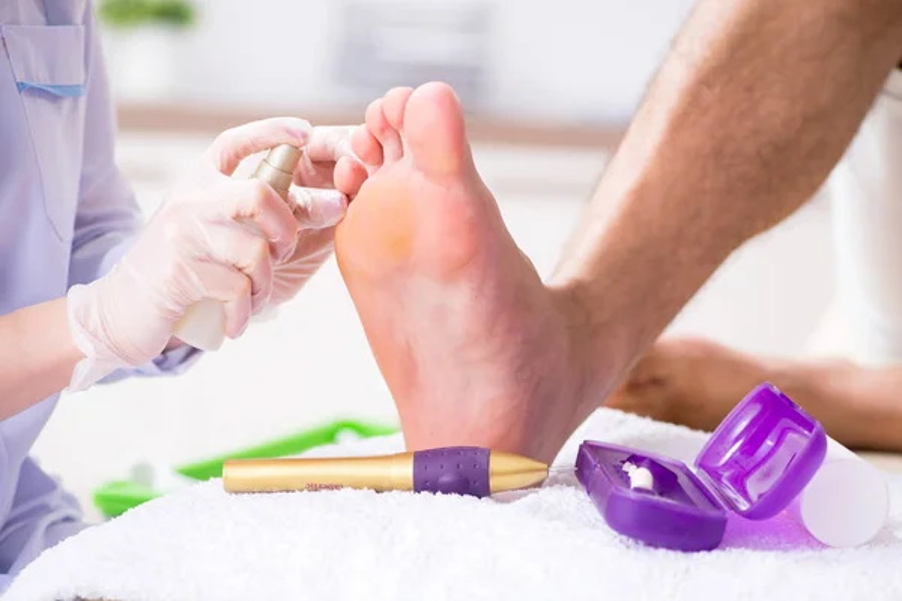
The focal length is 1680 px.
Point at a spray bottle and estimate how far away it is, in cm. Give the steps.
Position in the image: (211, 310)
Edges: (193, 346), (290, 146)
Size in pixels = sqrt((290 - 193)^2 + (346 - 146)^2) = 222 px
Real size: about 14.0 cm
Depth = focal length * real size / size in pixels = 1680 * 14.0 / 222 = 105.9 cm
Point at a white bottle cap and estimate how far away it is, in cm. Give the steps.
Position in the image: (844, 499)
Edges: (842, 546), (847, 449)
Size in pixels = sqrt((847 - 842)^2 + (546 - 449)^2) = 97 px
Real size: about 5.4 cm
Depth = focal length * real size / size in pixels = 1680 * 5.4 / 97 = 93.5 cm
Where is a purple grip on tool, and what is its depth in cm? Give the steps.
Position in the image: (453, 471)
Edges: (414, 471), (487, 472)
Size in pixels = sqrt((487 - 414)^2 + (472 - 471)^2) = 73 px
Real size: about 4.3 cm
Depth = focal length * real size / size in pixels = 1680 * 4.3 / 73 = 99.0 cm
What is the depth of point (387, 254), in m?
1.075
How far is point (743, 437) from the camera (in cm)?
101.9
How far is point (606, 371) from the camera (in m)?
1.191
